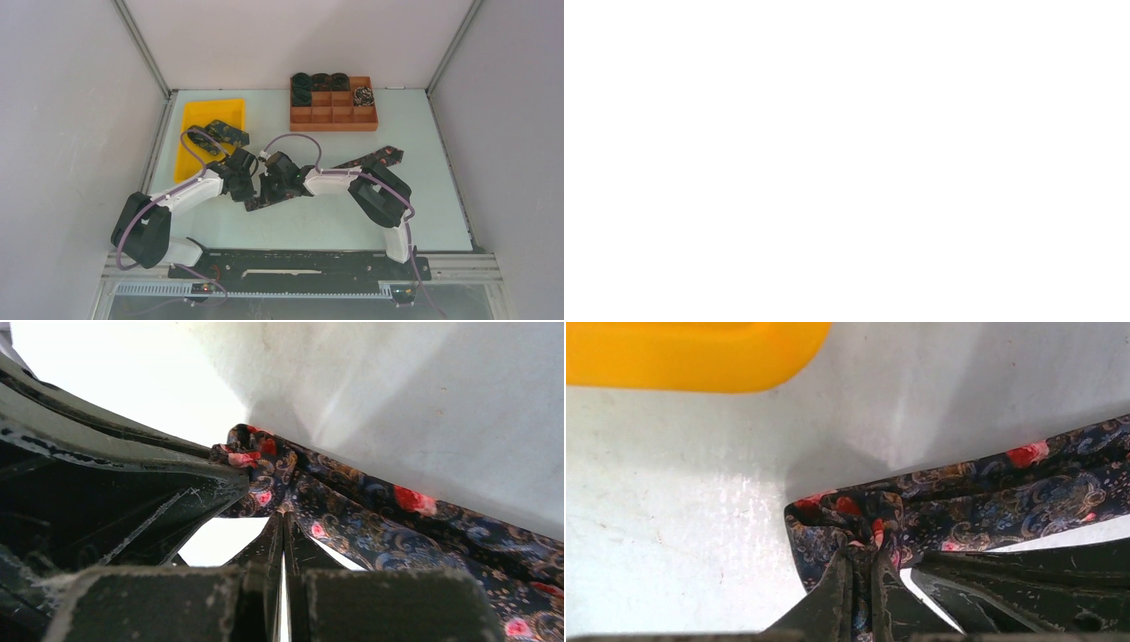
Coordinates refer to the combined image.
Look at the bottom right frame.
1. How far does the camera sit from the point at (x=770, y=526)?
17.1 cm.
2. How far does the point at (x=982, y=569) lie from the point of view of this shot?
13.9 cm.
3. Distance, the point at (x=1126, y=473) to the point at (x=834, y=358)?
13.0 cm.
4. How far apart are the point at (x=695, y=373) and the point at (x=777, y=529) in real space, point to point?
10.1 cm.
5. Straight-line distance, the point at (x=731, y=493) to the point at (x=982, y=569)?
9.6 cm.
